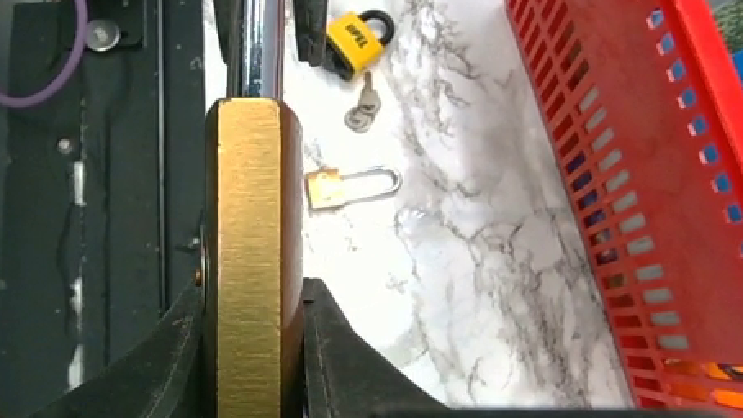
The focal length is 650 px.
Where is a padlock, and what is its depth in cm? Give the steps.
Pixel: (354, 45)
Edges: (335, 19), (375, 60)
Span in the image = √((375 - 335)² + (60 - 19)²) = 57 px
Actual span ≈ 4.6 cm
Distance from the camera = focal length × actual span / span in the image = 650 × 4.6 / 57 = 52.5 cm
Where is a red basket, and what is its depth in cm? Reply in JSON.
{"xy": [688, 220], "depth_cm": 34.8}
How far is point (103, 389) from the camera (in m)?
0.086
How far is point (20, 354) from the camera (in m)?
0.478
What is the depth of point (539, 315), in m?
0.488
